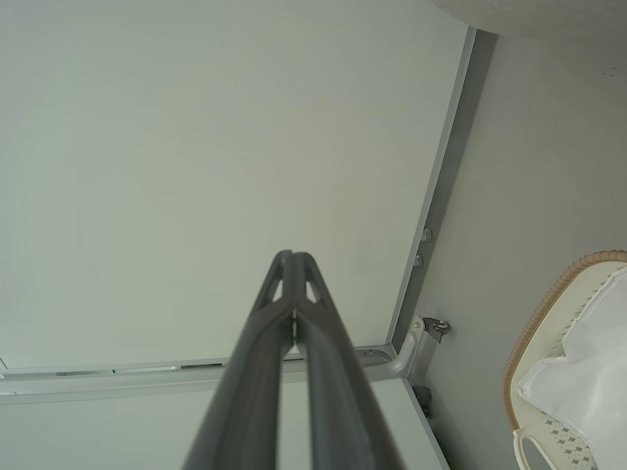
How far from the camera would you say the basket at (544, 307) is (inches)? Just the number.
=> 15.9
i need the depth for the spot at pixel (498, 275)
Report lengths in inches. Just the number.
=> 26.4
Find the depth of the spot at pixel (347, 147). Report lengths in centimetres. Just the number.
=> 69.2
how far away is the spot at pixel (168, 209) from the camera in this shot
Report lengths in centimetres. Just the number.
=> 69.0
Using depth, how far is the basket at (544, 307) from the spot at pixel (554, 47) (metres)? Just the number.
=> 0.420
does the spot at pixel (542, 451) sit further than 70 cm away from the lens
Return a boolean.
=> False
